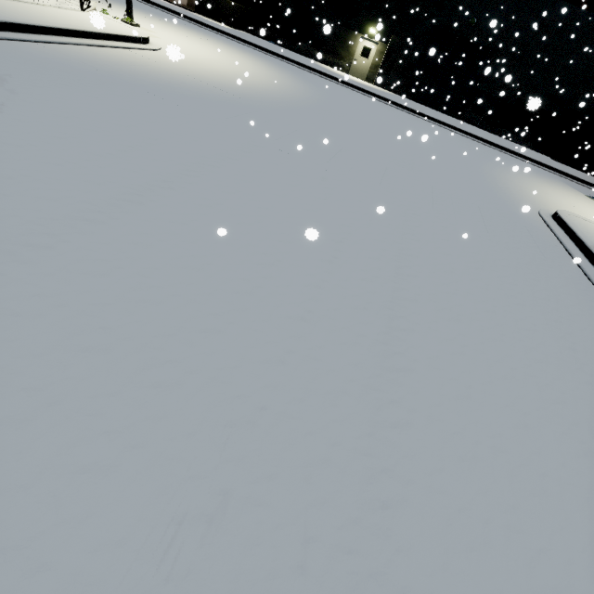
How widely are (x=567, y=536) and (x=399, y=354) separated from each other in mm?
1875

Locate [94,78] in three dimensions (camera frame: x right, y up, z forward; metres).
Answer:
(-4.68, 5.04, 6.85)

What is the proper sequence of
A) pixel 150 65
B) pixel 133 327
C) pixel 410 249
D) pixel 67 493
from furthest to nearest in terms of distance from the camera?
pixel 150 65 → pixel 410 249 → pixel 133 327 → pixel 67 493

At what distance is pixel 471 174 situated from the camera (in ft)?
36.6

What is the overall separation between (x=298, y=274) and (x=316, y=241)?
0.93 meters

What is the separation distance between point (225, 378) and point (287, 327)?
860mm

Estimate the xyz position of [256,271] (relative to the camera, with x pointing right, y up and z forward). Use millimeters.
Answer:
(-487, 308, 3586)

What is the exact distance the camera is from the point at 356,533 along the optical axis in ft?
6.48

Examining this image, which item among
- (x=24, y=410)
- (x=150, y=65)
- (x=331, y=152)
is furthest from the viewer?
(x=150, y=65)

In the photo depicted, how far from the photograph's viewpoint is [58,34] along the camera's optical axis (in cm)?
820

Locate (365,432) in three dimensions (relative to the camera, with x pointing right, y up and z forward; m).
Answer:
(0.58, -1.14, 2.51)

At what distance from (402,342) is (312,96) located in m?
13.9

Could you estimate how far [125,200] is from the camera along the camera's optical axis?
3.84 meters

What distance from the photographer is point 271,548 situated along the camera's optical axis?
5.90 ft

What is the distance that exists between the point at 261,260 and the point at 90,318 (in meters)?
1.92

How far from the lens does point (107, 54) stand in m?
8.62

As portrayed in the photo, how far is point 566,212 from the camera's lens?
390 inches

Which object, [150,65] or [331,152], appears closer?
[331,152]

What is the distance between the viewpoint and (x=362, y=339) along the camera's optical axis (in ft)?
10.8

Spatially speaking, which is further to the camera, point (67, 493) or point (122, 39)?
point (122, 39)

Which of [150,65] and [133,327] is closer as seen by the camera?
[133,327]

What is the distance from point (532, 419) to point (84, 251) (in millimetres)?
4970

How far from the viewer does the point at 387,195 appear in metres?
6.88
